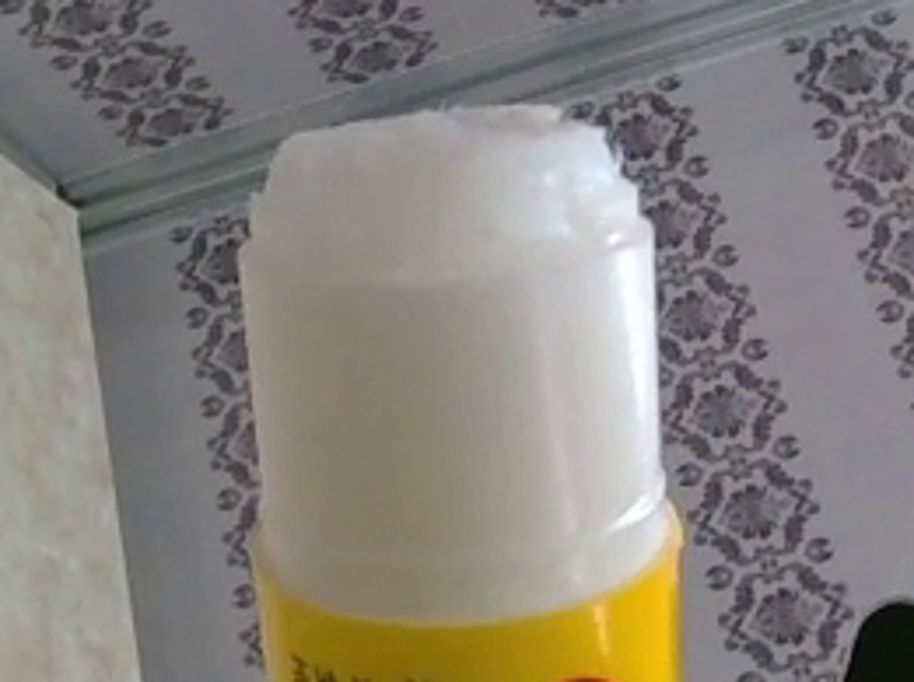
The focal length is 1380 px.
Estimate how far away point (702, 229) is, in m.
0.820
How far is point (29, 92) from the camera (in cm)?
78.1
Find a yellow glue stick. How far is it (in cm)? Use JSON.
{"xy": [467, 557], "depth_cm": 7.2}
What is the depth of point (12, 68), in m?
0.757
